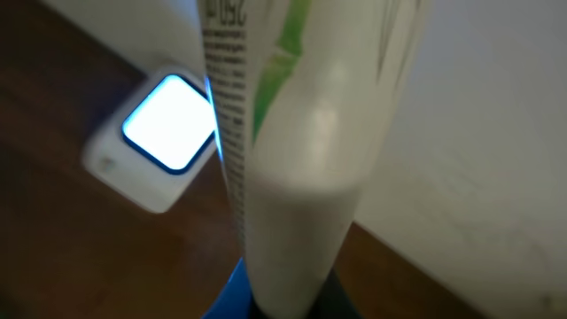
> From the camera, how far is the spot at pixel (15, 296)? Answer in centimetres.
25.0cm.
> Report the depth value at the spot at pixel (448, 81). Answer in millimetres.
248mm.
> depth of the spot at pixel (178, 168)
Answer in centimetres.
29.5cm.
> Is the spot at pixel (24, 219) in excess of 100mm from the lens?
Yes.
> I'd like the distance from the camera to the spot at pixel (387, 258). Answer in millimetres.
487mm.
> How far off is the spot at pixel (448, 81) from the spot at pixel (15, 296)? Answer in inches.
16.6in.
